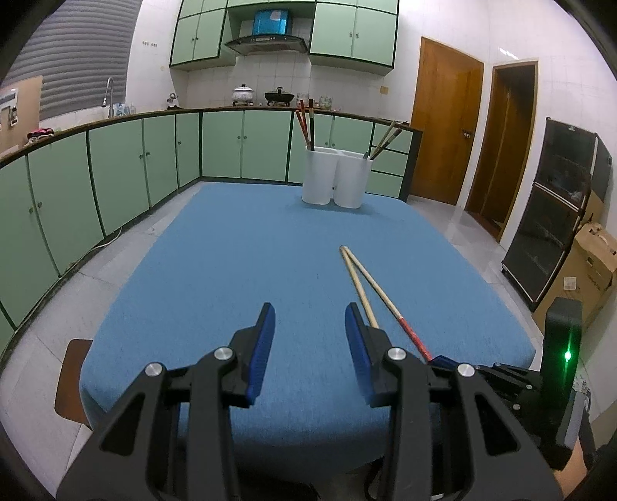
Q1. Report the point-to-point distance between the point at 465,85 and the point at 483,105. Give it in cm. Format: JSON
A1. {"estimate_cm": 32.8}

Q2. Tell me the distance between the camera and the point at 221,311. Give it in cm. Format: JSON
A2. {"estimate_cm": 24.0}

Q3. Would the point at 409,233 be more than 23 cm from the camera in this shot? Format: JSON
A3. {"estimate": true}

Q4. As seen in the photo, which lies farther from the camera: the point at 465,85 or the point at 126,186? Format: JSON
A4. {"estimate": "point at 465,85"}

